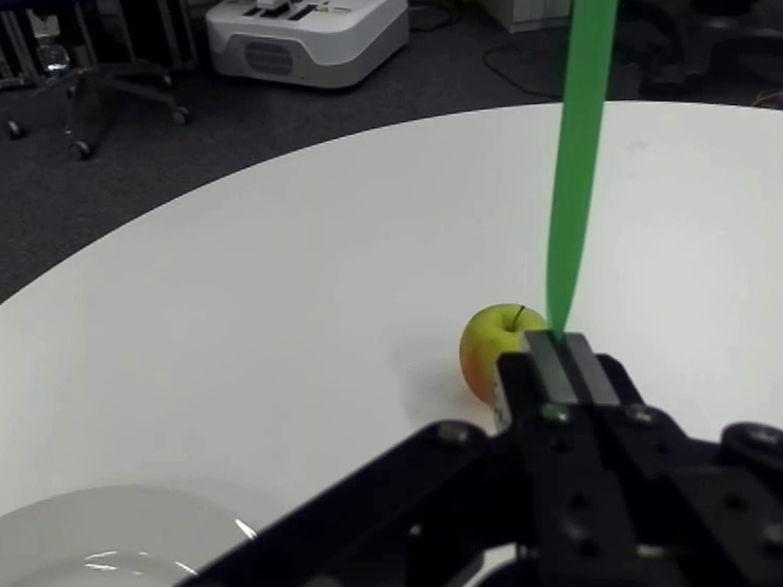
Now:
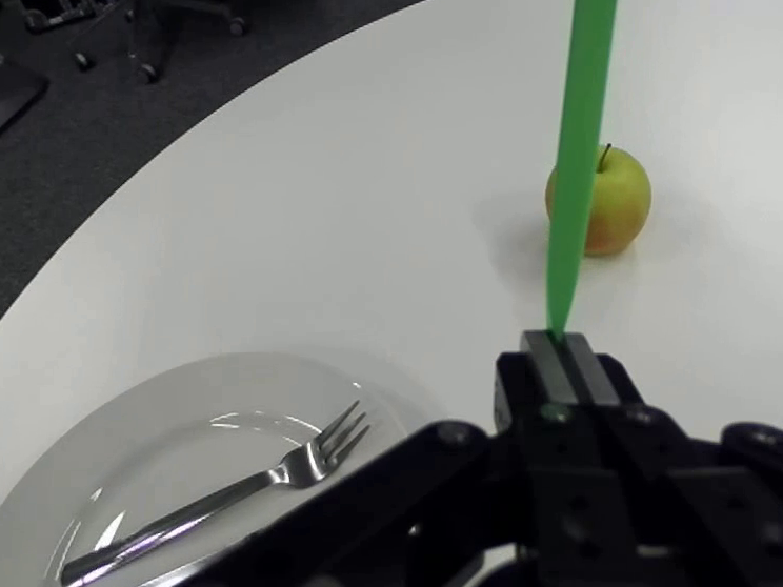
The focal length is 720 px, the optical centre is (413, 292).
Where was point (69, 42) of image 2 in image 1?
[4, 109]
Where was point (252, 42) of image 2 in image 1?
[192, 133]
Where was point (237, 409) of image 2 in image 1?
[116, 548]
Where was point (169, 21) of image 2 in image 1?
[112, 102]
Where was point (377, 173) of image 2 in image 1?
[298, 300]
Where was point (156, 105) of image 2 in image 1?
[85, 183]
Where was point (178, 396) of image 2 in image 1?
[54, 529]
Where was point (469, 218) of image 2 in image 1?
[384, 358]
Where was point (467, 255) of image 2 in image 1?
[378, 396]
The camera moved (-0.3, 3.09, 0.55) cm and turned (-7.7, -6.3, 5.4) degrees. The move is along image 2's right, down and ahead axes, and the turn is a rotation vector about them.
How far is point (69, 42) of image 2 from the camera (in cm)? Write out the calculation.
Same point in image 1: (4, 109)
Lens distortion: small
Corrected for the turn = (4, 109) rotated by (7.7, 6.3, -5.4) degrees = (70, 51)
Disparity in y = 51 - 42 = 9 px, too small to triangulate
Depth: about 277.4 cm
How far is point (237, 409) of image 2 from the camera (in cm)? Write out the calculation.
Same point in image 1: (116, 548)
Lens distortion: small
Corrected for the turn = (116, 548) rotated by (7.7, 6.3, -5.4) degrees = (233, 457)
Disparity in y = 457 - 409 = 48 px
Pixels from centre = 457 - 292 = 165 px
Depth = (focal length * move down - pixels from centre * move ahead) / disparity = (720 * 3.09 - 165 * 0.55) / 48 = (2224.8 - 90.75) / 48 = 2134.05 / 48 = 44.5 cm
